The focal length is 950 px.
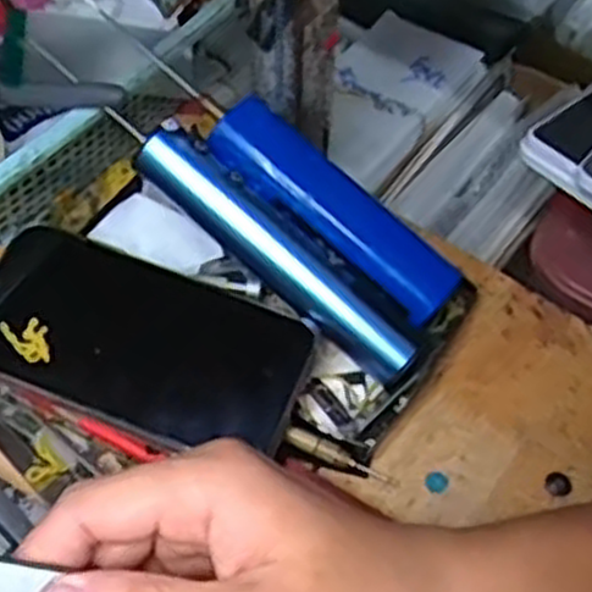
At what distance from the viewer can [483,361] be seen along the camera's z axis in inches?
17.54

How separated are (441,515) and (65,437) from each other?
6.41 inches

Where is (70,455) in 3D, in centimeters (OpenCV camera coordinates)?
(-9.4, 6.6, 39.9)

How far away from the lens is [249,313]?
421 millimetres

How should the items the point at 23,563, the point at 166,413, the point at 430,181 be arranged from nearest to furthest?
1. the point at 23,563
2. the point at 166,413
3. the point at 430,181

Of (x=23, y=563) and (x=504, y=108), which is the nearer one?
(x=23, y=563)

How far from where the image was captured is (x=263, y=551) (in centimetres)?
28.4

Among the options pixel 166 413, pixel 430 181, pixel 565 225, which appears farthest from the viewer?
pixel 430 181

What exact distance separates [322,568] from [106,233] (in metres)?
0.234

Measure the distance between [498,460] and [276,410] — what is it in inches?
3.95

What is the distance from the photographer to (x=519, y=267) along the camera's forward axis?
0.535 m

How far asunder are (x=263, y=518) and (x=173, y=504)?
1.08 inches

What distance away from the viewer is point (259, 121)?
17.09 inches

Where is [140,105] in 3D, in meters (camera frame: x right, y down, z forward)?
(-0.073, -0.090, 0.446)

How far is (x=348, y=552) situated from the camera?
0.287 metres

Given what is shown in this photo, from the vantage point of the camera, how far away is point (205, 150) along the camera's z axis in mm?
425

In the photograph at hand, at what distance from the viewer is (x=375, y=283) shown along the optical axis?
1.407ft

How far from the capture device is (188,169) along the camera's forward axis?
42.2 centimetres

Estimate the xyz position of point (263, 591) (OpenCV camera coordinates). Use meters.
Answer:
(-0.009, 0.084, 0.275)

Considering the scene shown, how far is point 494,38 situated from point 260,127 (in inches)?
13.98

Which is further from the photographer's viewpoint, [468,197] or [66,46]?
[468,197]

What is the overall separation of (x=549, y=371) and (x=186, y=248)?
0.182 m

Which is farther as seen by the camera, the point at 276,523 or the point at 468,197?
the point at 468,197
